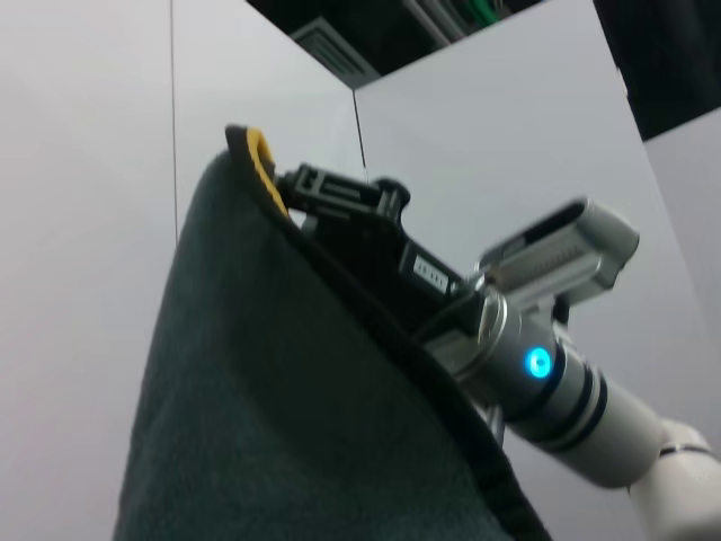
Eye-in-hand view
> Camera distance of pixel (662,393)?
717 millimeters
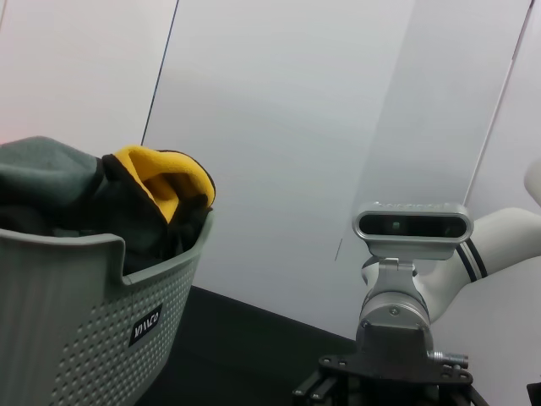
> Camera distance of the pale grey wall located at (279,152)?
838 millimeters
